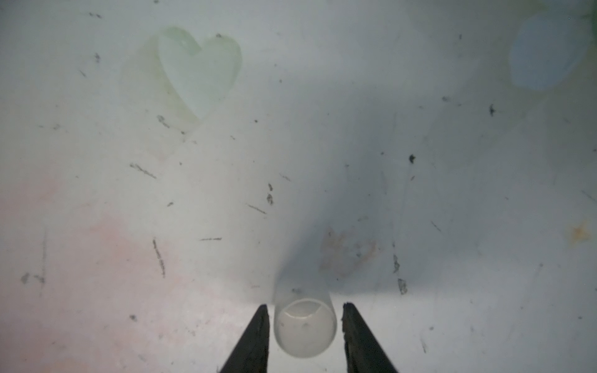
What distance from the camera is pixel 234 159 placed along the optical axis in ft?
0.309

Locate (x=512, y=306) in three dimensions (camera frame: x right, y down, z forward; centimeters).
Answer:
(11.7, 5.8, 11.8)

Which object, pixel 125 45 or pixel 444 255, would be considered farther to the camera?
pixel 444 255

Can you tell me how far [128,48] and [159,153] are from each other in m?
0.040

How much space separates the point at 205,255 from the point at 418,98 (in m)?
0.121

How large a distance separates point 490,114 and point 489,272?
0.077 metres

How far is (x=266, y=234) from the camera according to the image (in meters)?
0.100

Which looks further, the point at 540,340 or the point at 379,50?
the point at 540,340

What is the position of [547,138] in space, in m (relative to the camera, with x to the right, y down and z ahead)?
(0.123, -0.027, 0.106)

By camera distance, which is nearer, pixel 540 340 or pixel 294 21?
pixel 294 21

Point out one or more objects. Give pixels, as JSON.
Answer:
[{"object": "small translucent cap", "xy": [305, 329]}]

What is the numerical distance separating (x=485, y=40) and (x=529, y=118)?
4.2 centimetres

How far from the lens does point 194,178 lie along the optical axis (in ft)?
0.307

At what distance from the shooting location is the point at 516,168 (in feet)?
0.350

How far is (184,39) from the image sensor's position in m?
0.086

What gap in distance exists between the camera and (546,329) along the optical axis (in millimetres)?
122

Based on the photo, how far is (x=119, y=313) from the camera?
0.099 m

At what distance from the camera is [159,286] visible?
9.9 cm
